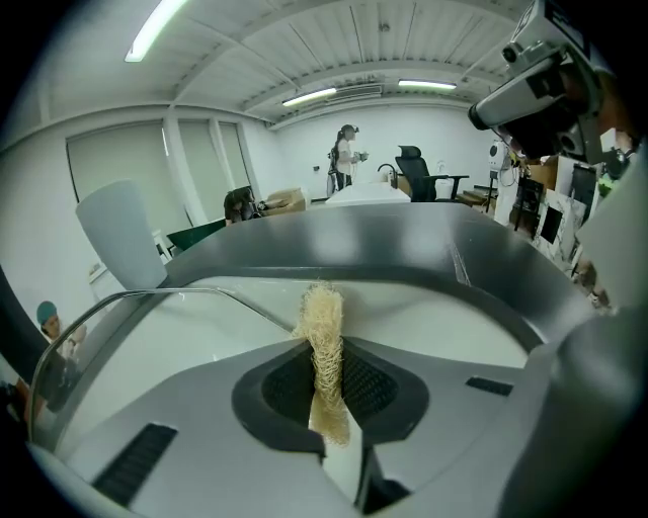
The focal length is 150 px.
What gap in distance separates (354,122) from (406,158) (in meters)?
2.99

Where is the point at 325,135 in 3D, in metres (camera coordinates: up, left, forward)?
(3.494, -0.055, 3.528)

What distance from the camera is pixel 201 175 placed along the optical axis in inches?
86.17

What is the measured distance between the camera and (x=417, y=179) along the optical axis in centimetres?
141.9

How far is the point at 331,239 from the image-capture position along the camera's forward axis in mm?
146

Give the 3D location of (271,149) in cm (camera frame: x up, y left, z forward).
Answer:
(328.4, 151.8, 377.2)

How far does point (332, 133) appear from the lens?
3.45 metres

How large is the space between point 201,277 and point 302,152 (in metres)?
5.02

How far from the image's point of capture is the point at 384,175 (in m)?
3.70

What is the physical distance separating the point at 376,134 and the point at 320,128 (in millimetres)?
1523

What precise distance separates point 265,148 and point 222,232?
4.74 m

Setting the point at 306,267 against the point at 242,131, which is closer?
the point at 306,267

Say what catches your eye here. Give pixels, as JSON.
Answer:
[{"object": "pale loofah scrubber", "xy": [324, 355]}]

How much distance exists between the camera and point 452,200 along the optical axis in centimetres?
133.2

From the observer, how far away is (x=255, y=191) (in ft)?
11.78

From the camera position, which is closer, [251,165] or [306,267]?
[306,267]

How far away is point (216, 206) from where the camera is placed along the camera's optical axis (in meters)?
2.58

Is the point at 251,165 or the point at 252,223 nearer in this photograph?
the point at 252,223
